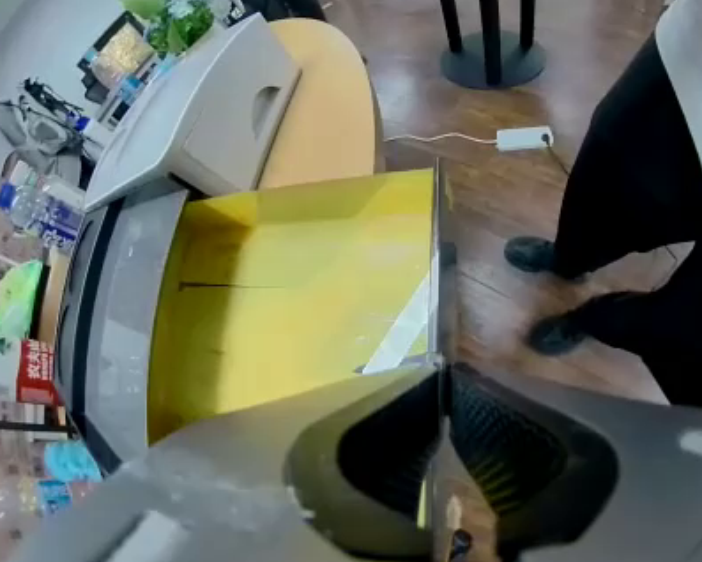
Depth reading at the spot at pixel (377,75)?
The camera is 127 centimeters from the spot at pixel (377,75).
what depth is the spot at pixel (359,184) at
I'd say 15 centimeters.
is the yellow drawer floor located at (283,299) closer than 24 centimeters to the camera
yes
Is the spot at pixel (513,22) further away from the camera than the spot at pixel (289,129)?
yes
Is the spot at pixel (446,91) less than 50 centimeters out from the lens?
no
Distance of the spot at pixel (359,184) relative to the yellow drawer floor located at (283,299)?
About 9 centimeters.
